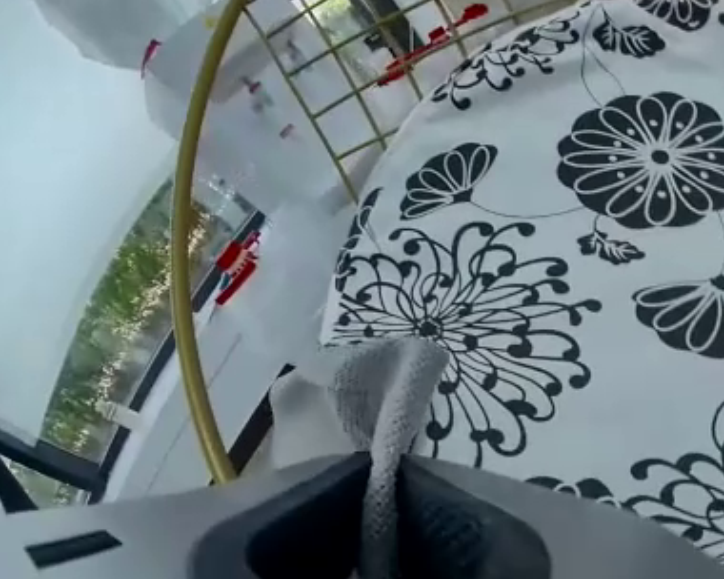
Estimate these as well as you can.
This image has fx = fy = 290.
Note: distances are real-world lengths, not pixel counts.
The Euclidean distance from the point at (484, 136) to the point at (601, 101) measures 2.8 inches.
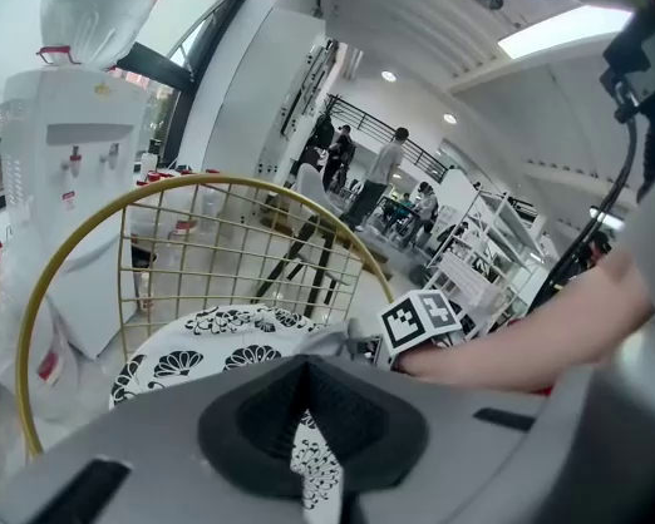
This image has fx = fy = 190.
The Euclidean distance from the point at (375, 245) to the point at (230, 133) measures 94.8 inches.
